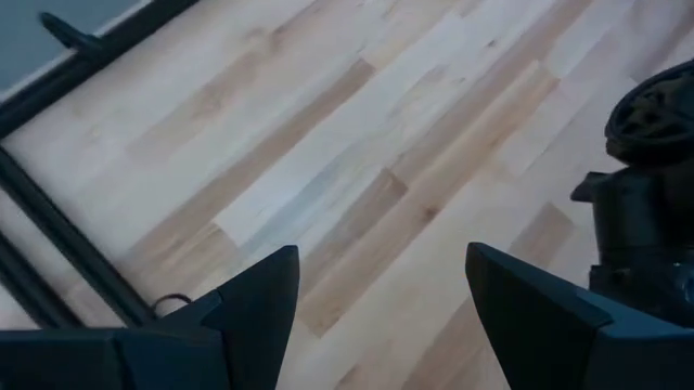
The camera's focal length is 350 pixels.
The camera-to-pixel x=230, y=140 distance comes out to 41.0 centimeters.
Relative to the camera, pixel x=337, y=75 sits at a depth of 44.3 centimeters.
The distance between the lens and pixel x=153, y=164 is 39.5 centimeters.
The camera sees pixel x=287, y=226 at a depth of 39.5 centimeters.
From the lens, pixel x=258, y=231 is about 39.0 centimeters away.
